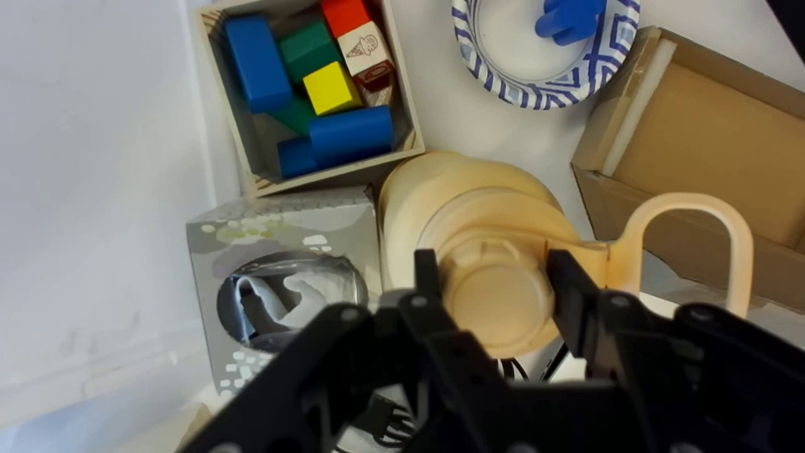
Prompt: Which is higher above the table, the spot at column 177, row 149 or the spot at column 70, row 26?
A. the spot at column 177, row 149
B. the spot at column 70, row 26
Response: B. the spot at column 70, row 26

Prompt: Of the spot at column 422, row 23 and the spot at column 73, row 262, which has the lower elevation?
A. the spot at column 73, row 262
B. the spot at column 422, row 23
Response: B. the spot at column 422, row 23

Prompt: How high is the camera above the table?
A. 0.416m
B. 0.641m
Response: A. 0.416m

